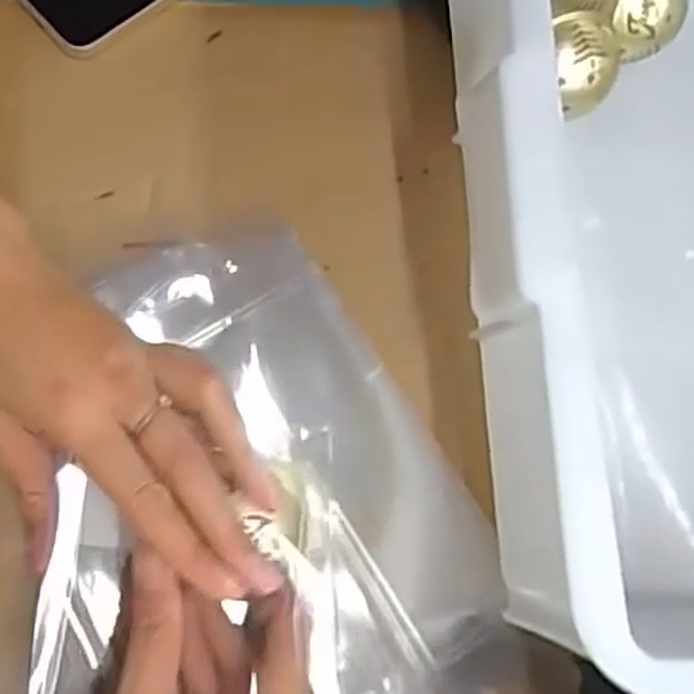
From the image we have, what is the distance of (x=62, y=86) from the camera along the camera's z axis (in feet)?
1.338

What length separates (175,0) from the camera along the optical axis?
0.433 metres

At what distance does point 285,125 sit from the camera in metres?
0.444

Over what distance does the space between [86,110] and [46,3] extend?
2.78 inches

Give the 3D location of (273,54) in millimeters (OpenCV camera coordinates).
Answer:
(-40, -165, 442)

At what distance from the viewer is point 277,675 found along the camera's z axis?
328 mm

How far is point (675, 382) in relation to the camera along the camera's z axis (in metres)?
0.429

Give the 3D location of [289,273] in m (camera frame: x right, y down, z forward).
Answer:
(-0.029, -0.037, 0.402)

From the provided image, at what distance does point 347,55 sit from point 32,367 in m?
0.252

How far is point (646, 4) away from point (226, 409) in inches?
11.38

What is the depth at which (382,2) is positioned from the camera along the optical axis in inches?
18.18

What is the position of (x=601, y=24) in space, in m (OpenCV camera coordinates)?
(0.120, -0.157, 0.408)

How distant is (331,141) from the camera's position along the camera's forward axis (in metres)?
0.445

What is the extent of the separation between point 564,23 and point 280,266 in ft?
0.585

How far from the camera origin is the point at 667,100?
0.478 meters

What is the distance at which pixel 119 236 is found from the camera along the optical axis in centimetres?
40.6
